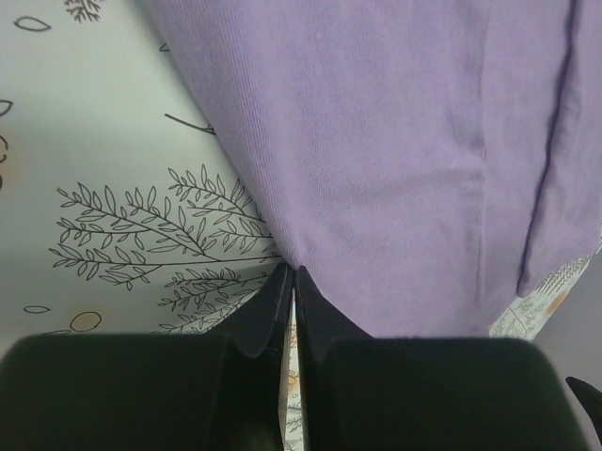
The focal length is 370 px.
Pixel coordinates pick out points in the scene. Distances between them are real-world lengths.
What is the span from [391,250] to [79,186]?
0.14 m

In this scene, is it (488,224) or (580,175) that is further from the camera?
(580,175)

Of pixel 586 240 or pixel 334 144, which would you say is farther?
pixel 586 240

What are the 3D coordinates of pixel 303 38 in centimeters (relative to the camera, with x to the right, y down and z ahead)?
(0.3, -5.5, 10.6)

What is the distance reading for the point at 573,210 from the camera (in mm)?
294

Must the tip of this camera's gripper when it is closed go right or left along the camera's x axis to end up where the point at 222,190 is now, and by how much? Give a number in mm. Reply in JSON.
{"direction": "left", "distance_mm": 21}

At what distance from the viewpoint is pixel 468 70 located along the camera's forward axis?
14.8 cm

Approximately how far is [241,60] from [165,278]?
72 millimetres

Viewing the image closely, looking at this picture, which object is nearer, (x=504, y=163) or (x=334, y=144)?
(x=334, y=144)

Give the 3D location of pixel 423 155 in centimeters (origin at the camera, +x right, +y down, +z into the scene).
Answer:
(5.6, -3.1, 15.7)

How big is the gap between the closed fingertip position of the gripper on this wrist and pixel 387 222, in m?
0.05

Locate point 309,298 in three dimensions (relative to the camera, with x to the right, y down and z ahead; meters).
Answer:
(0.005, 0.020, 0.105)

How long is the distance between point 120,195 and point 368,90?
0.09 meters

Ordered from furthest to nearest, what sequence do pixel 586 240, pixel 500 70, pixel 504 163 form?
pixel 586 240
pixel 504 163
pixel 500 70

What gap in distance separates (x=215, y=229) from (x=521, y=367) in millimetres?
103

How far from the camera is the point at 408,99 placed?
0.14m

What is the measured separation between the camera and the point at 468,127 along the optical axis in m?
0.16

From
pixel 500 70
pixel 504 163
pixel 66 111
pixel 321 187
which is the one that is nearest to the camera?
pixel 66 111

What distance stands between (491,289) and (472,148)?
0.16 m

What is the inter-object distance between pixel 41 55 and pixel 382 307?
0.601 ft

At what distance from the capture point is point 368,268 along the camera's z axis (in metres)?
0.18

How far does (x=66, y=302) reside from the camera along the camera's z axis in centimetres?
10.7

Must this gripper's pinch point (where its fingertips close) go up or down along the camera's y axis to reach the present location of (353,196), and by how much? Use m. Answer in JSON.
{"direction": "up", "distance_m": 0.031}

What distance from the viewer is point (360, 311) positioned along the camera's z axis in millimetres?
195

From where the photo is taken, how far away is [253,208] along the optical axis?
0.418ft

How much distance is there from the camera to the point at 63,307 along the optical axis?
0.354ft

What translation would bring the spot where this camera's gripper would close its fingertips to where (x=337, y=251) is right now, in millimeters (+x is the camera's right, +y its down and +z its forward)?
(20, -8, 10)
